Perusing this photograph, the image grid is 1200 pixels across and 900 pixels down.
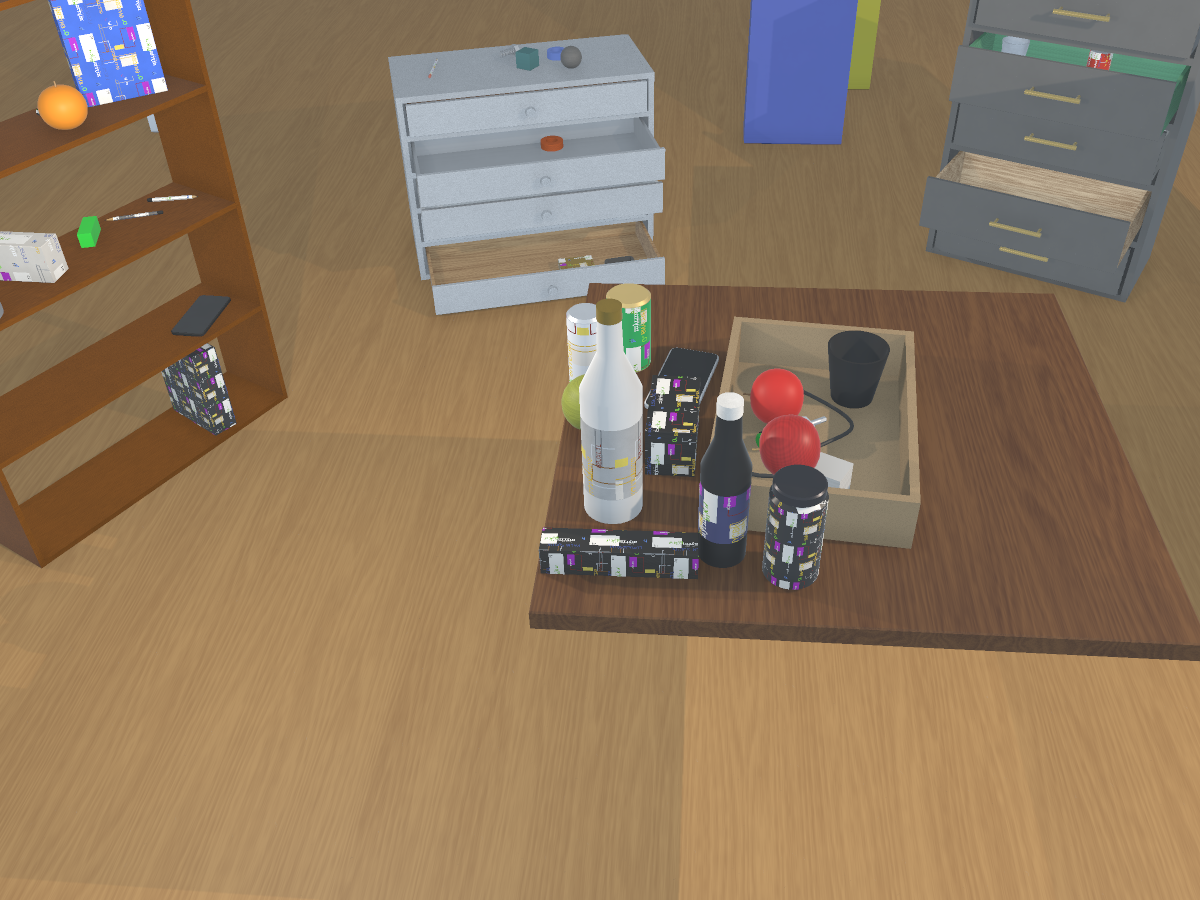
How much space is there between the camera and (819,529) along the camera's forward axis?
127.0 cm

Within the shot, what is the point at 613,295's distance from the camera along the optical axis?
64.02 inches

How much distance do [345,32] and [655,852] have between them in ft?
13.36

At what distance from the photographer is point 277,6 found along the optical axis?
5.10 meters

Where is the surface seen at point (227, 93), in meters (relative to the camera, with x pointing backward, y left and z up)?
(-4.278, 1.427, 1.366)

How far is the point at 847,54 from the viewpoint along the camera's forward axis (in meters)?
3.58

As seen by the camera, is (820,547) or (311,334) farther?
(311,334)

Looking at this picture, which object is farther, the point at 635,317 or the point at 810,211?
the point at 810,211

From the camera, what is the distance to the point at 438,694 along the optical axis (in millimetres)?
1996

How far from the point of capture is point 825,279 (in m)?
3.09

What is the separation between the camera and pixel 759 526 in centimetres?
140.2

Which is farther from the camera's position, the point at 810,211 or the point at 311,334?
the point at 810,211

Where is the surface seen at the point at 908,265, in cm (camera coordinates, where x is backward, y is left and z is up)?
(-313.8, -86.7, 51.8)

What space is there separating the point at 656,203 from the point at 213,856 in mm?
1898

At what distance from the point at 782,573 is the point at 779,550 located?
35 mm

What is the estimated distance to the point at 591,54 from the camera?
302.3 centimetres

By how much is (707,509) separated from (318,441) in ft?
4.88
